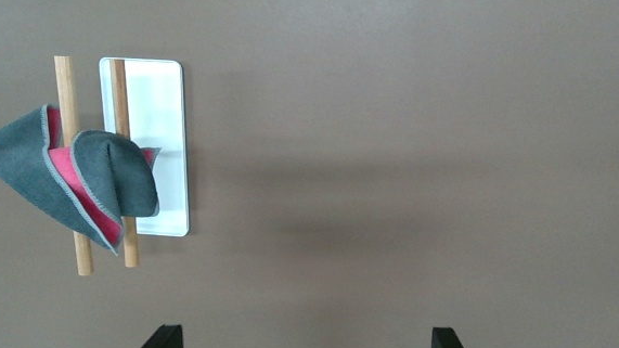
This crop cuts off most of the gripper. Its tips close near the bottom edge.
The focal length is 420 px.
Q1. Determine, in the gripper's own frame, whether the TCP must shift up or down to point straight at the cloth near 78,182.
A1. Up

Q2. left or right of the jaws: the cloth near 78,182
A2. Left

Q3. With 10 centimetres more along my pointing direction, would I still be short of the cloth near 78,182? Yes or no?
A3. Yes

